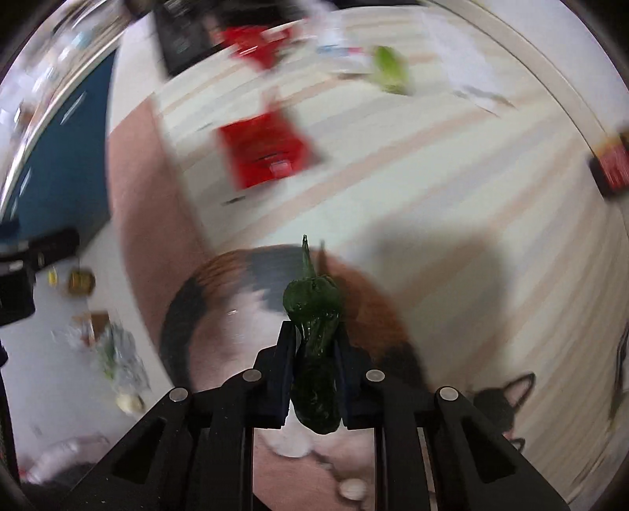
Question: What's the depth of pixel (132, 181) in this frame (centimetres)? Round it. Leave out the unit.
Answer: 17

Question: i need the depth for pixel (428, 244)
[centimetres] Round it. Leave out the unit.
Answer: 15

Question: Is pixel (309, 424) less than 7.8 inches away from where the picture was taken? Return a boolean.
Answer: true

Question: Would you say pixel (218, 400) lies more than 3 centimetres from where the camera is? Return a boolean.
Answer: true

